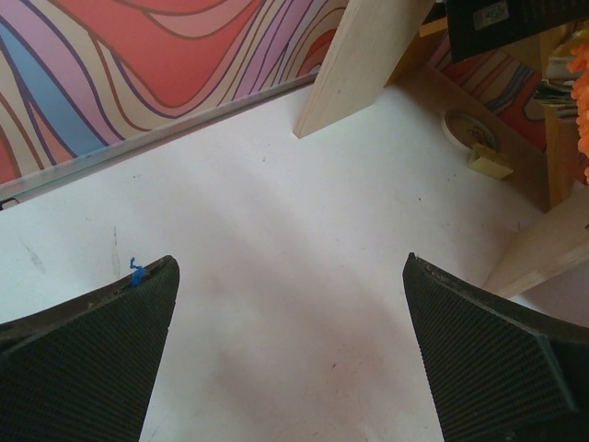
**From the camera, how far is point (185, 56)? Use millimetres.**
362 mm.

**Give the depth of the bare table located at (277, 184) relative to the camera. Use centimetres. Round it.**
35 cm.

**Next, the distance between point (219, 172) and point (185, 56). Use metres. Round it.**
0.13 m.

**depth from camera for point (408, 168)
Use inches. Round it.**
17 in.

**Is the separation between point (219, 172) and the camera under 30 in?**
Yes.

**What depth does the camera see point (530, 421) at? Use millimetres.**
72 mm.

